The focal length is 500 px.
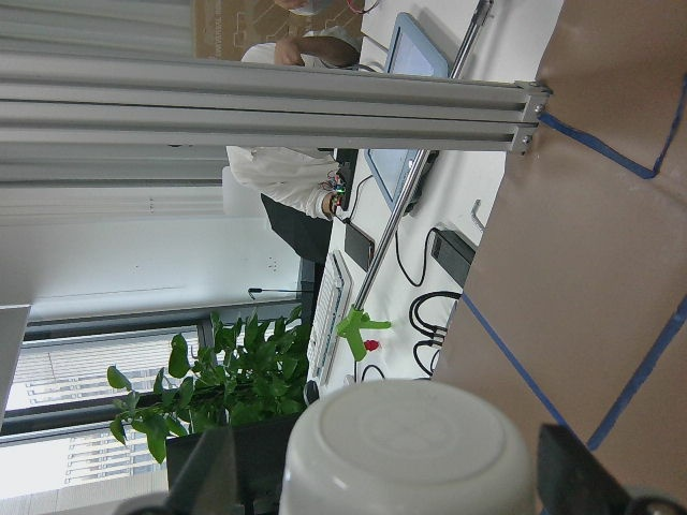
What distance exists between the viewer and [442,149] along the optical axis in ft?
1.531

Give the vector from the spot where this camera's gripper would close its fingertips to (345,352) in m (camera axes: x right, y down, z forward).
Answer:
(-0.013, 0.191, 1.145)

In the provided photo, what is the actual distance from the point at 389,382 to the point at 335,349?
127.1 centimetres

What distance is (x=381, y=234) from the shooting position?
1.044 m

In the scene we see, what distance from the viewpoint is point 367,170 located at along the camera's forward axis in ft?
3.579

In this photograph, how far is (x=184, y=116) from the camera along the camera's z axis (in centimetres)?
37.3

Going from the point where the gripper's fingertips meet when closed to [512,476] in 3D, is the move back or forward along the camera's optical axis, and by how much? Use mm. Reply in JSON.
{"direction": "back", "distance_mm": 57}

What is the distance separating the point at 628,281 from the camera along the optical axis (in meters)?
0.410

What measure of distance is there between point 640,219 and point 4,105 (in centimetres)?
47.4

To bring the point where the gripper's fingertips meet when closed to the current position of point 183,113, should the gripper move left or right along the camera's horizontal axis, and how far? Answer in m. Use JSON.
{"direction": "left", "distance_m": 0.133}

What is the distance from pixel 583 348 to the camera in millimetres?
459

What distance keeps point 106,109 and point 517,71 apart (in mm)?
489

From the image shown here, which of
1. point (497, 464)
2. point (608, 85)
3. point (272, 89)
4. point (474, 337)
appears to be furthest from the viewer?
point (474, 337)

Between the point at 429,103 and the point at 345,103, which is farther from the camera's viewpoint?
the point at 429,103

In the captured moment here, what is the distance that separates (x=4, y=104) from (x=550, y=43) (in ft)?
1.487

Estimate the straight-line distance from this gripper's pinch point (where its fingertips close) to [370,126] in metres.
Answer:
0.318

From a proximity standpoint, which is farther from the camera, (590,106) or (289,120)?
(590,106)

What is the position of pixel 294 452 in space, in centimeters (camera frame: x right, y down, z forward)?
(-1.2, 4.5, 11.5)

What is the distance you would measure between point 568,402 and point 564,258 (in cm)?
14.0

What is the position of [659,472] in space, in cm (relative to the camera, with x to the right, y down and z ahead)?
(24.8, 17.0, 39.2)

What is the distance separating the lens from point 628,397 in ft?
1.367

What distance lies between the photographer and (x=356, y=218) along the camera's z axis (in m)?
1.167

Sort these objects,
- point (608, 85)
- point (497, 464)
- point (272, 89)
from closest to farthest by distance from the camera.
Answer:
point (497, 464) → point (272, 89) → point (608, 85)

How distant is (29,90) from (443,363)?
0.563m

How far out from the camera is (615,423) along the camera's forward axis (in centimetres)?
43.0

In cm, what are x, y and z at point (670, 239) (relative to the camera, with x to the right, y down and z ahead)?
(24.4, -1.3, 37.4)
